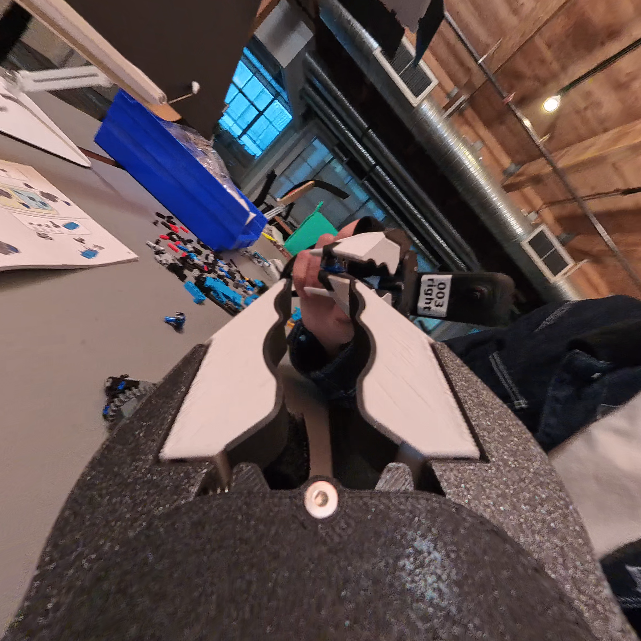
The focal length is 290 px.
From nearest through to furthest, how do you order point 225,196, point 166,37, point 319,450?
point 319,450, point 166,37, point 225,196

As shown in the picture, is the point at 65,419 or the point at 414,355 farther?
the point at 65,419

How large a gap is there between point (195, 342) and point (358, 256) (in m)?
0.200

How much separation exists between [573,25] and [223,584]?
3733mm

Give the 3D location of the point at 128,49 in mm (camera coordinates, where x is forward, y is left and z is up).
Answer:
(314, 210, 298)

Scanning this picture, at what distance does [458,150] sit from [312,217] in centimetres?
276.3

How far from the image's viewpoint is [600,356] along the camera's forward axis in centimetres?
33.6

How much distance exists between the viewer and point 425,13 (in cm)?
61.2

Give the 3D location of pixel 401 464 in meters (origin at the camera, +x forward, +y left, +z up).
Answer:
(0.061, -0.017, -0.029)

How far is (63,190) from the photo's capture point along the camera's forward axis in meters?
0.308

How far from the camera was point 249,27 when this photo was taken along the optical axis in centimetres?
47.0

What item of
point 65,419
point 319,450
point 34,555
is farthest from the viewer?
point 319,450

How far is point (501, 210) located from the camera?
3408 mm

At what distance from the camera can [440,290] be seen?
26.8cm

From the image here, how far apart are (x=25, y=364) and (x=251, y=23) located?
1.980 ft

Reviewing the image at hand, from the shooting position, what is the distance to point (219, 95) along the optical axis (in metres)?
0.478

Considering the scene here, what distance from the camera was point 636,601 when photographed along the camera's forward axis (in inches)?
7.82

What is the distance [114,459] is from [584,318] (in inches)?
19.36

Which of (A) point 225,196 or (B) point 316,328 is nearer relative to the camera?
(B) point 316,328

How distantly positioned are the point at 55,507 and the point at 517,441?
174 mm

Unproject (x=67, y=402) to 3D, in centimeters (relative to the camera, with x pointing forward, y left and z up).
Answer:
(16.1, 13.5, -4.3)

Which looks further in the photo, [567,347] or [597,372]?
[567,347]

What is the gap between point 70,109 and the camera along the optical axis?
1.694 feet
